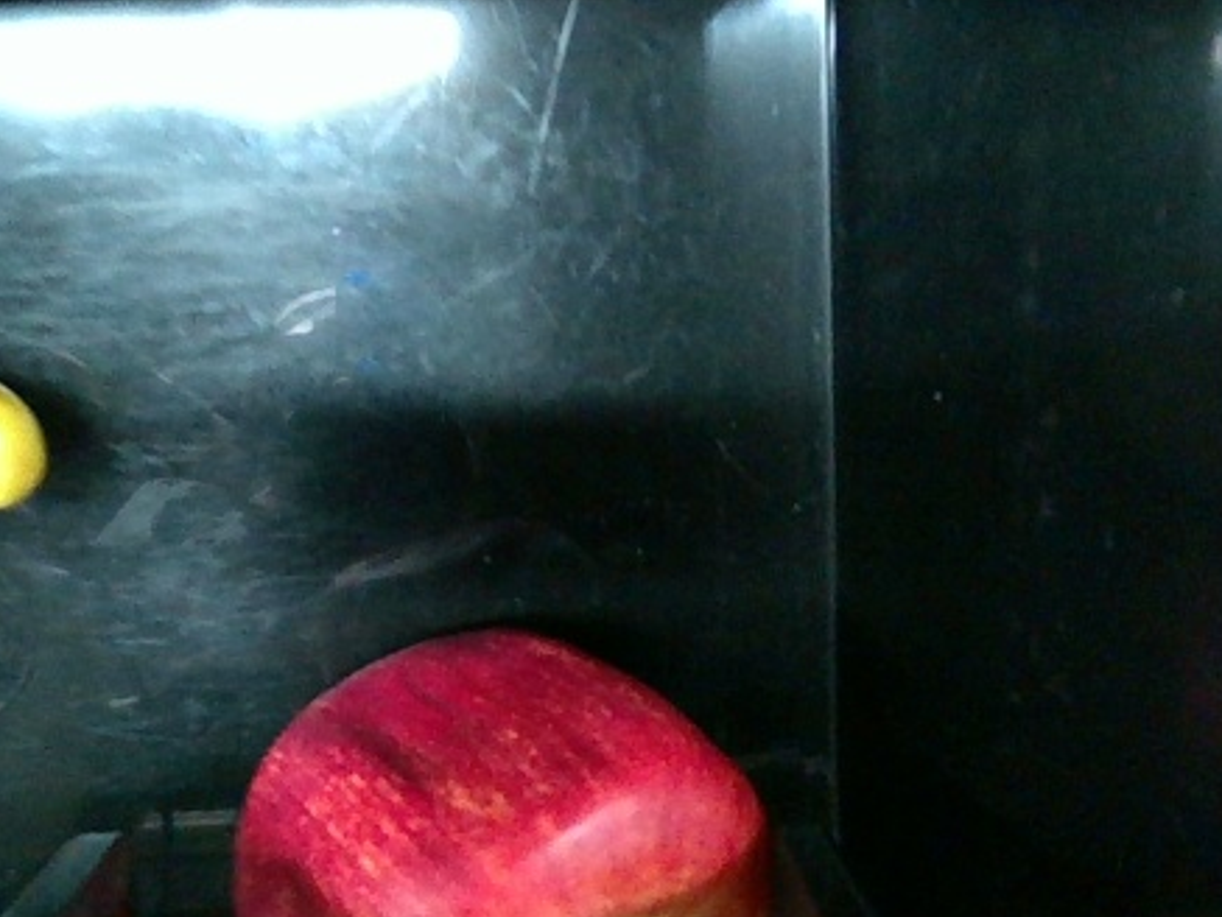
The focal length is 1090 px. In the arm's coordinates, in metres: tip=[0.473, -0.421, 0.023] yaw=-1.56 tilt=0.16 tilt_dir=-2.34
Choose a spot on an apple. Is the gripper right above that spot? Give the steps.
Apple: pixel (501, 865)
Where the gripper would land: (455, 855)
Gap right in the image: about 0.004 m
Gap up in the image: about 0.020 m
Image right, in the arm's axes = (cos(yaw), sin(yaw)) = (cos(-1.56), sin(-1.56)) = (0.011, -1.000)
Image up, in the arm's axes = (-sin(yaw), cos(yaw)) = (1.000, 0.011)
Move = gap right * image right + gap up * image up = 0.004 * (0.011, -1.000) + 0.020 * (1.000, 0.011) = (0.020, -0.004) m
Target = tip + move = (0.473, -0.421) + (0.020, -0.004) = (0.493, -0.425) m
Length of the move = sqrt(0.020^2 + (-0.004)^2) = 0.02040 m
Lined up (within 0.02 m)? 0.02040 >= 0.02, so no
